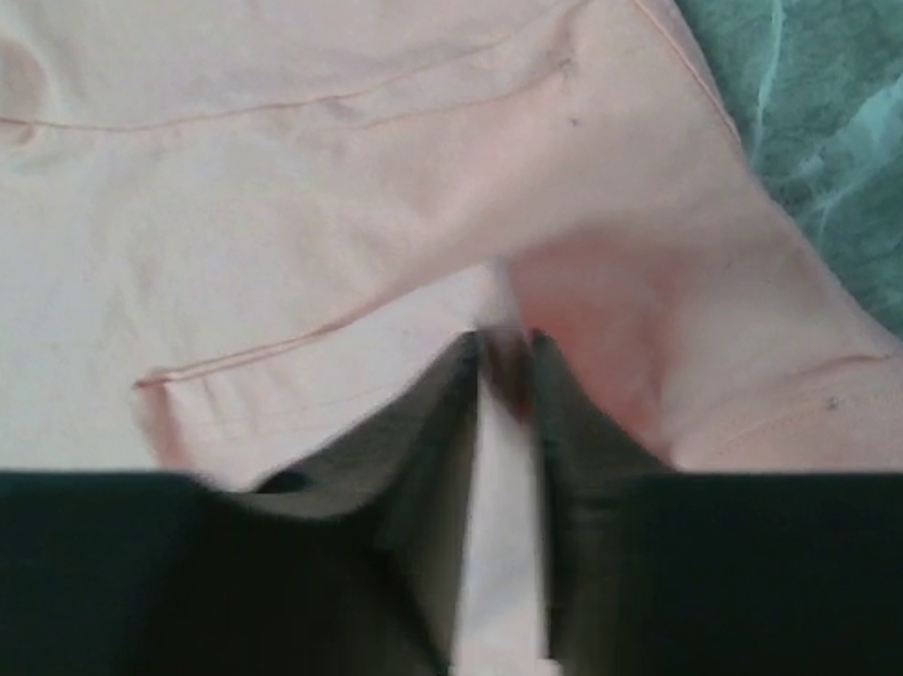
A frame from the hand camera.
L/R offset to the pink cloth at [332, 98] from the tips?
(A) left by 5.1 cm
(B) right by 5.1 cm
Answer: (A) left by 5.1 cm
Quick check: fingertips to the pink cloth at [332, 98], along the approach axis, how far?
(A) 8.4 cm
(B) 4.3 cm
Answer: (A) 8.4 cm
